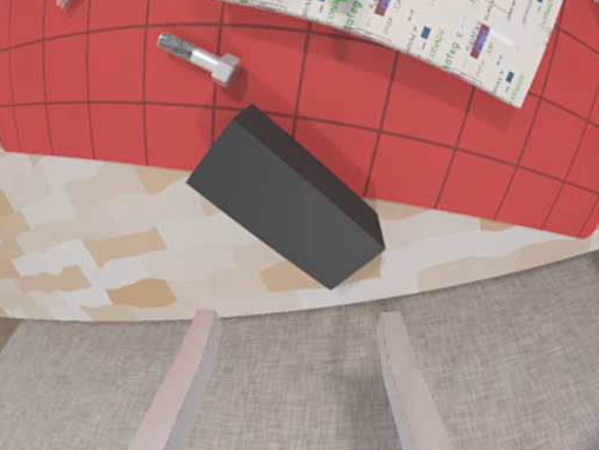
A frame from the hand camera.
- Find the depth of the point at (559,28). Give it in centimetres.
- 14.2 centimetres or so.
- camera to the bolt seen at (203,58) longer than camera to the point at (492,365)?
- No.
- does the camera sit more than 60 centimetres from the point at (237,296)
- No.
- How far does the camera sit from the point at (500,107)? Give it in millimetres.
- Looks like 186 millimetres.
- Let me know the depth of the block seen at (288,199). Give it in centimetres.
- Somewhere near 19.0 centimetres.
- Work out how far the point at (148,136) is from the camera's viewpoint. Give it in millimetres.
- It's about 225 millimetres away.
